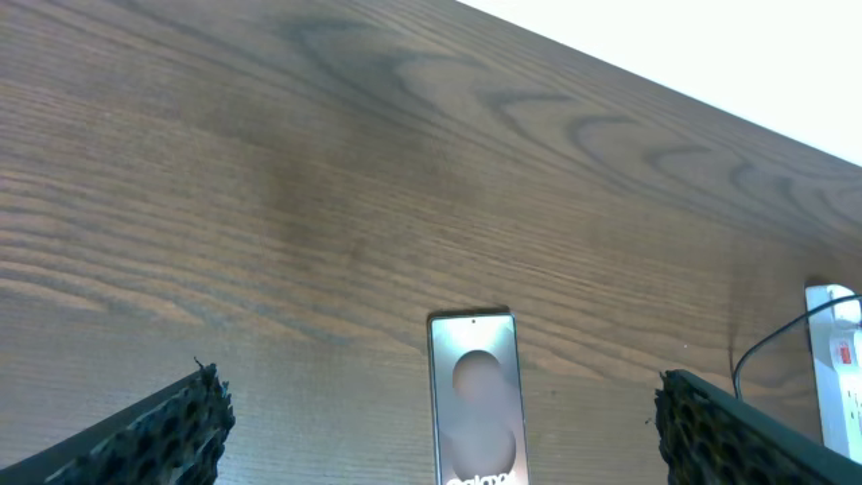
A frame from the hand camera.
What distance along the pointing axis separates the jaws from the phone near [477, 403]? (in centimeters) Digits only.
18.8
